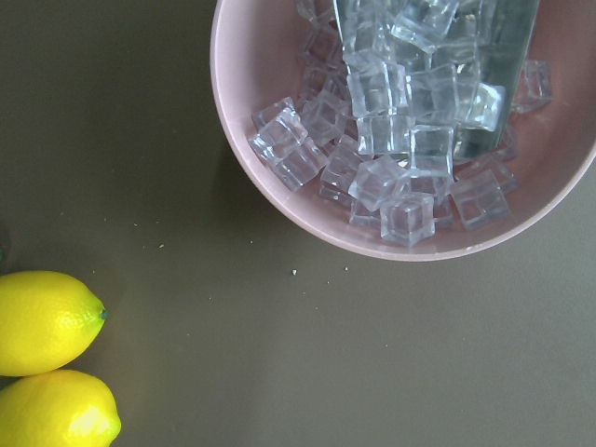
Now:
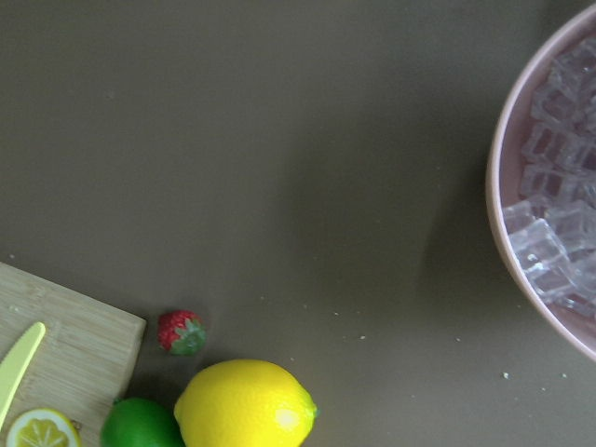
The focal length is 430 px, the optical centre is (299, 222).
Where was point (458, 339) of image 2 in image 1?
[251, 241]
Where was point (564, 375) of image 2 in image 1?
[346, 269]
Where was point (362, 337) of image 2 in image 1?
[161, 246]
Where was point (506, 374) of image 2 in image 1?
[294, 271]
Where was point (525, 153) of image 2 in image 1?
[300, 54]
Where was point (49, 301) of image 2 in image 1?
out of view
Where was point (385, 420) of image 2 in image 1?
[185, 323]
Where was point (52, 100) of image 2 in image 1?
out of view
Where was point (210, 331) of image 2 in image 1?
[11, 249]
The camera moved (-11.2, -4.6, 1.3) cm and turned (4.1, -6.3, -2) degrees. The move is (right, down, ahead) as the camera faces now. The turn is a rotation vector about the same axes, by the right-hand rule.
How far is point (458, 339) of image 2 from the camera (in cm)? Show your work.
Match in image 1: (251, 241)
Lens distortion: small
With the camera's turn undone = (251, 241) rotated by (-4.1, 6.3, 2) degrees = (297, 271)
Parallax in x = 297 - 458 = -161 px
Pixels from centre = 297 - 299 = -2 px
Depth = (focal length · move right - pixels from centre · move ahead) / parallax = (430 · (-11.2) - (-2) · 1.3) / (-161) = (-4816 - (-2.6)) / (-161) = -4813.4 / (-161) = 29.9 cm
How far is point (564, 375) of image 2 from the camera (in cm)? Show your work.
Match in image 1: (346, 269)
Lens distortion: small
With the camera's turn undone = (346, 269) rotated by (-4.1, 6.3, 2) degrees = (393, 304)
Parallax in x = 393 - 564 = -171 px
Pixels from centre = 393 - 299 = 94 px
Depth = (focal length · move right - pixels from centre · move ahead) / parallax = (430 · (-11.2) - 94 · 1.3) / (-171) = (-4816 - 122.2) / (-171) = -4938.2 / (-171) = 28.9 cm
